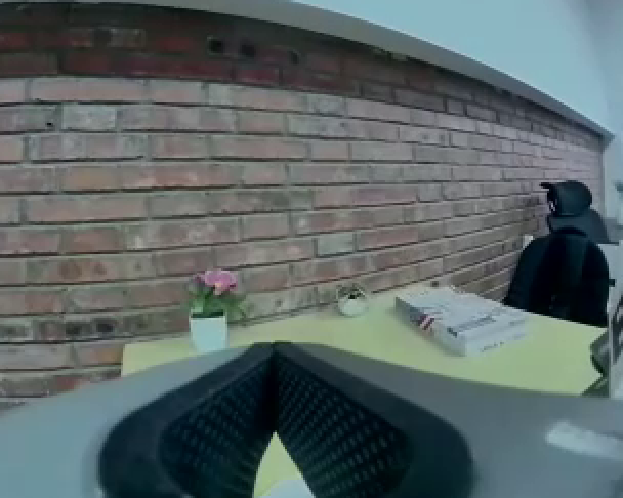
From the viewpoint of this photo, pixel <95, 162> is 47.4 cm away.
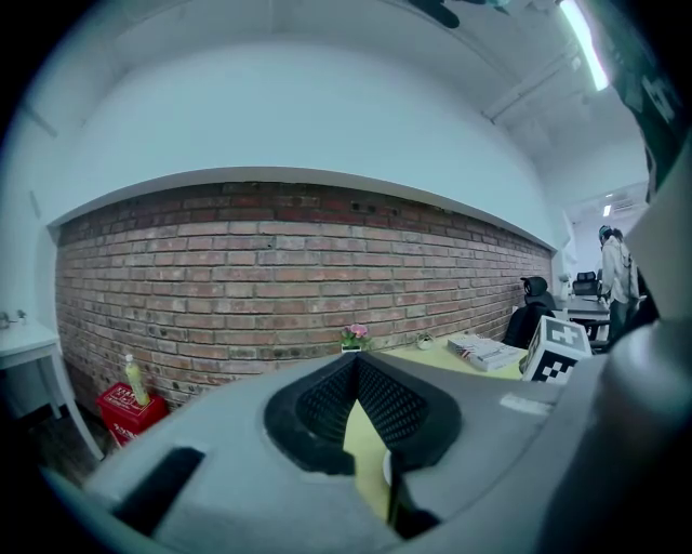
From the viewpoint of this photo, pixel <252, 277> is 54.0 cm away.
